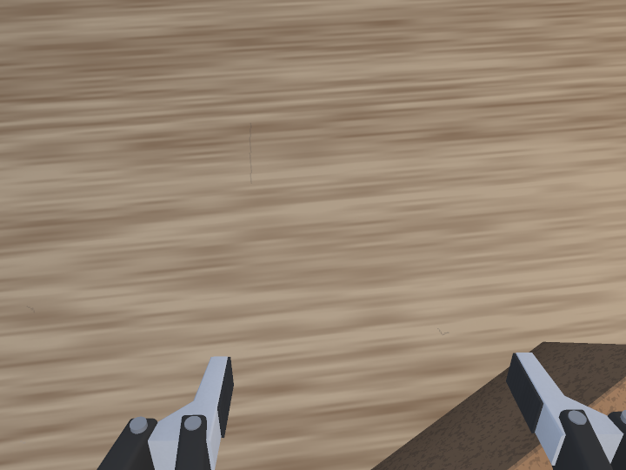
1. does the point at [274, 238] exceed 40 centimetres in distance from the camera
(Y/N)
N
2. How far is the point at [602, 61] from the point at [175, 269]? A rough figure will do. Spell it out.
Twenty-six centimetres
3. What depth does the camera see the point at [602, 61] at? A rough figure will do. Spell it out.
Twenty-seven centimetres
4. Tell me how far into the scene the point at [623, 50] sits, measured from the camera. A rough figure will do. Spell it out.
Twenty-seven centimetres
5. If I'm looking through this camera, how far away is the point at [462, 211]? A rough figure will do. Spell it out.
Twenty-four centimetres
6. What's the depth of the point at [16, 457] in this frame? A rough figure will do. Spell it out.
Twenty-one centimetres
7. camera to the point at [175, 269] distance pls
A rough figure will do. Spell it out.
Twenty-three centimetres
